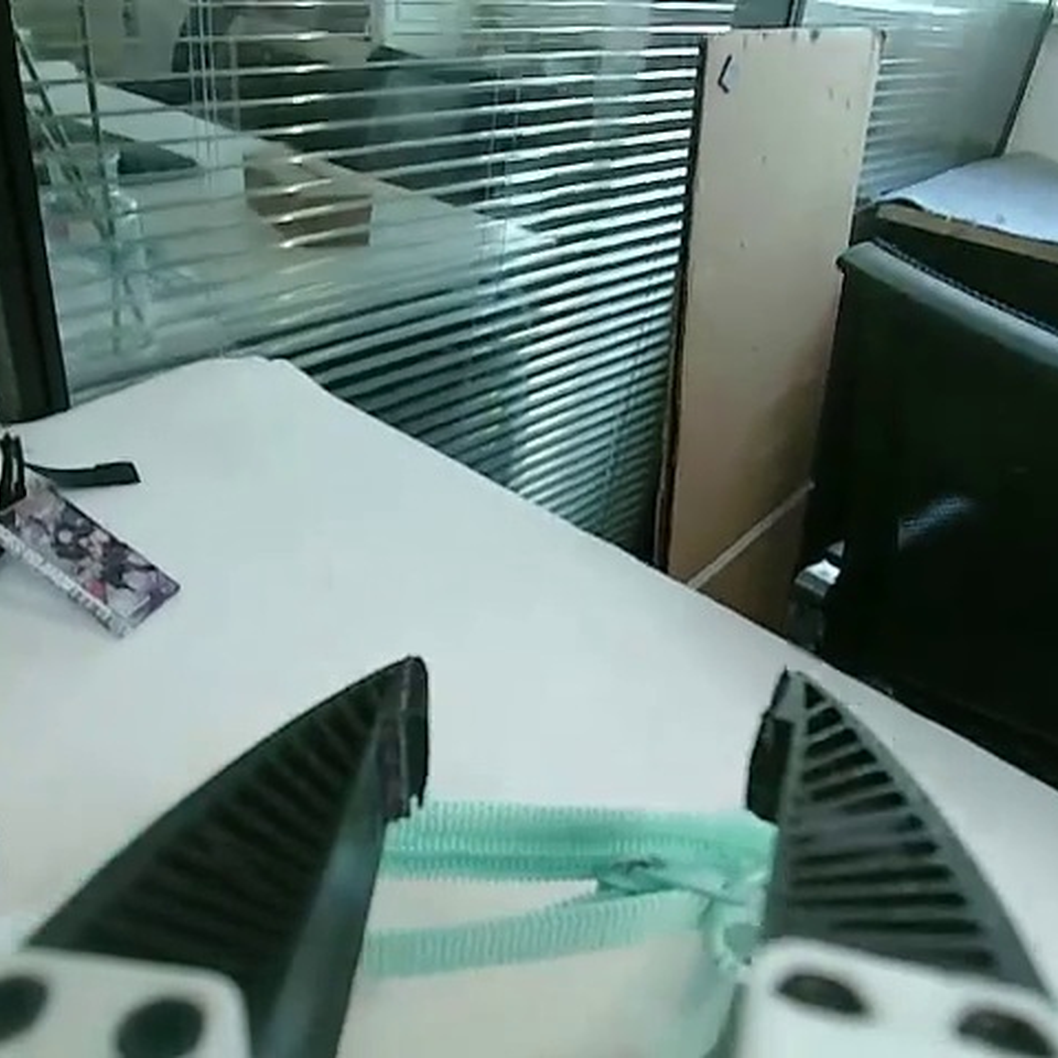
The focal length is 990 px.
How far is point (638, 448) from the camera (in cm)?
128.2
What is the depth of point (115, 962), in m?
0.08
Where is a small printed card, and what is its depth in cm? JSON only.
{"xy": [95, 567], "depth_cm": 52.9}
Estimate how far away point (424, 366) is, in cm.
96.7
